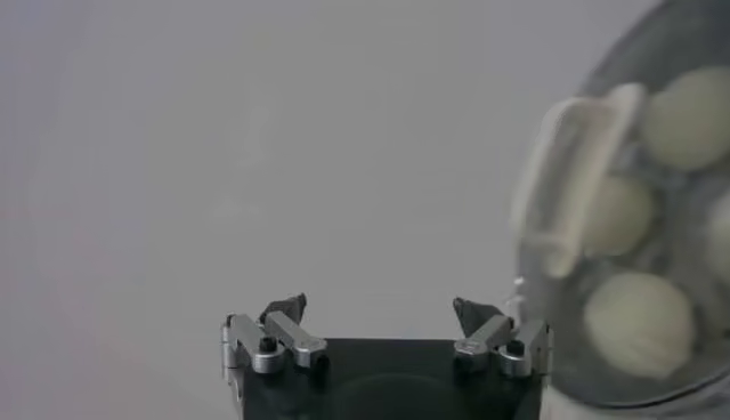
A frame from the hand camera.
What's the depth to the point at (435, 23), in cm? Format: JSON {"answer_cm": 50.2}
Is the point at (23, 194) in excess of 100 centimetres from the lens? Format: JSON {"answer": false}
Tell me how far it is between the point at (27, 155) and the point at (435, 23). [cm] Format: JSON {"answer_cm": 61.6}
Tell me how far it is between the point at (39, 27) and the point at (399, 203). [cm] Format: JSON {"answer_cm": 57.7}
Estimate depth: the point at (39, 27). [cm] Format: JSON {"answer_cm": 53.7}
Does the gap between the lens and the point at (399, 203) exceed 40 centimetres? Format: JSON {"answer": true}
